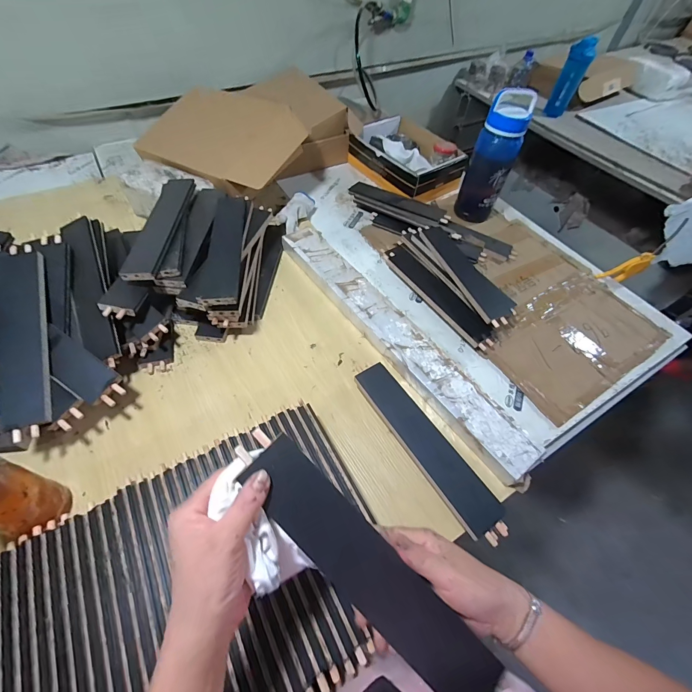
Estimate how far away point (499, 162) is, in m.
0.79
